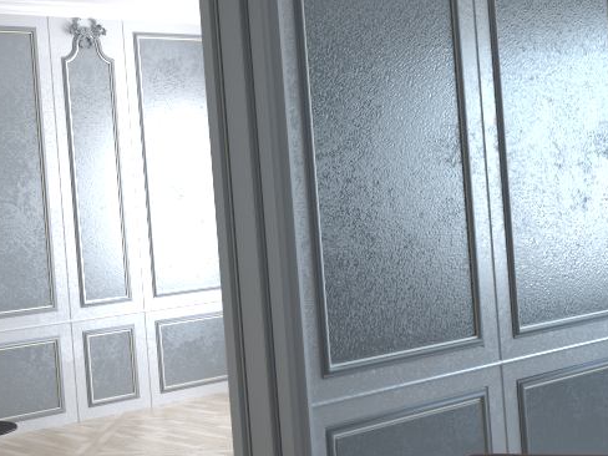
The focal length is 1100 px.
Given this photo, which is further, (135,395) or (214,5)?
(135,395)

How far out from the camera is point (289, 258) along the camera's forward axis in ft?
11.6

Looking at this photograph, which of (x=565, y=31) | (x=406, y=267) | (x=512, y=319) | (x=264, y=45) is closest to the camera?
(x=264, y=45)

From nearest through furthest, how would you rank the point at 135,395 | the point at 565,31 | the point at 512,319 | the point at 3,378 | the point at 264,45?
the point at 264,45
the point at 512,319
the point at 565,31
the point at 3,378
the point at 135,395

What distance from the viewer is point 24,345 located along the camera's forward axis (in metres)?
6.87

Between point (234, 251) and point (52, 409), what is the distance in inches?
148

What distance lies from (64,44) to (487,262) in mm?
3945

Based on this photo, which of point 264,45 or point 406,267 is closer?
point 264,45

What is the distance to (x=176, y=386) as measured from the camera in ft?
25.1

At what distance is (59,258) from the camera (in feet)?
23.2

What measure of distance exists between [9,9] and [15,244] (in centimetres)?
150

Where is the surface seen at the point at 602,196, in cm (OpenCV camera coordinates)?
(123, -13, 473)

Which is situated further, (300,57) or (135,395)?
(135,395)

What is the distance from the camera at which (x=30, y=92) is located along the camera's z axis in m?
6.97

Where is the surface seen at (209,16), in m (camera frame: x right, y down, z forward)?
(-0.31, -0.71, 3.68)

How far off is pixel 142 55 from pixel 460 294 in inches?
163

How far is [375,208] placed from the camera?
3.80 m

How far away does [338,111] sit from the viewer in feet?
12.1

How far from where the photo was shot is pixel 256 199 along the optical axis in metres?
3.56

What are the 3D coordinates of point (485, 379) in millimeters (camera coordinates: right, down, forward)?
(661, 557, 4165)

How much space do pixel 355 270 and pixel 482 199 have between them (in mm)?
722

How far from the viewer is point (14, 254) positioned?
685cm

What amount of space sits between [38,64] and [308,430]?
4224mm
